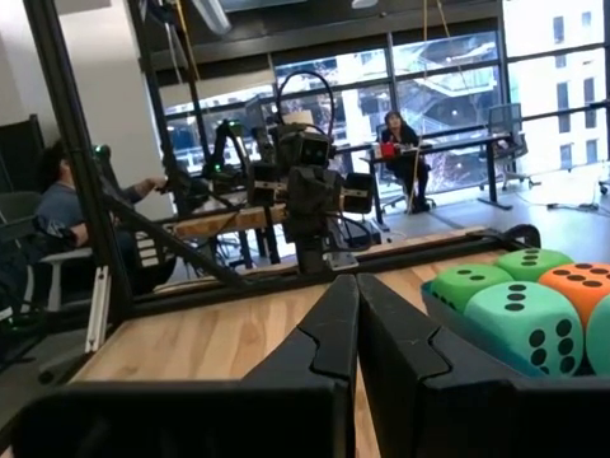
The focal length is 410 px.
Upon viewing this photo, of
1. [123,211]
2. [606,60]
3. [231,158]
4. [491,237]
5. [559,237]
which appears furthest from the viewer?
[606,60]

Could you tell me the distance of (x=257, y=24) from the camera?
4.874 meters

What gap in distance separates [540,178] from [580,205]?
1.029m

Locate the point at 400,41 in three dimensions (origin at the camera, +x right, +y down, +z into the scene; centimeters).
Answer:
(115.6, -225.3, 488.5)

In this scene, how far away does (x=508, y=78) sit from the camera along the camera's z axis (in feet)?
15.730

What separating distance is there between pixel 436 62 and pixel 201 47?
2821mm

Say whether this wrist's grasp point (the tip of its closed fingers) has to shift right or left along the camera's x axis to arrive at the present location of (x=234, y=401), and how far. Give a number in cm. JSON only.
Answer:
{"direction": "left", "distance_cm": 2.2}

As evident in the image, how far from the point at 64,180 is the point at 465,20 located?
4.671 m

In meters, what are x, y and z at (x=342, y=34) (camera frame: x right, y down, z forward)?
(0.451, -2.312, 4.883)

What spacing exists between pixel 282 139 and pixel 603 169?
17.254 ft

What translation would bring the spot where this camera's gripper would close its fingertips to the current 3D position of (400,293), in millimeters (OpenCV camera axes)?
(139, 85, 551)

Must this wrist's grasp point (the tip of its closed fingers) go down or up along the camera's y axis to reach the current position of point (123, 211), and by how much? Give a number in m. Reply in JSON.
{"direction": "up", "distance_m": 0.048}

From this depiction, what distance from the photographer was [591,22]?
4547 millimetres

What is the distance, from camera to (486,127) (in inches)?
193.33

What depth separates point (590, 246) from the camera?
2940 millimetres

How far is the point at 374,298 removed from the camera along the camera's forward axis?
89mm

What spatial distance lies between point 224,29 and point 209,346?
4389mm

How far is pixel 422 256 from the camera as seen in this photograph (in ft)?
2.568

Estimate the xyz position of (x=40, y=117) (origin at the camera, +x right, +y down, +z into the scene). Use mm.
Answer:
(-2220, -934, 3538)

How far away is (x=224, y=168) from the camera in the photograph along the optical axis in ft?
7.466

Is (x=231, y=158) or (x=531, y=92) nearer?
(x=231, y=158)

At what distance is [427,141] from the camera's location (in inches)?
194.62

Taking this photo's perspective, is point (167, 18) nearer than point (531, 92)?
Yes

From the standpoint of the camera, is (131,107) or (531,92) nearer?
(131,107)

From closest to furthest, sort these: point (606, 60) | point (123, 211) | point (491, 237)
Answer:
point (123, 211) → point (491, 237) → point (606, 60)

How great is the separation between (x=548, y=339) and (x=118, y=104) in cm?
460.2

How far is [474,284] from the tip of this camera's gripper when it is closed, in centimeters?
37.6
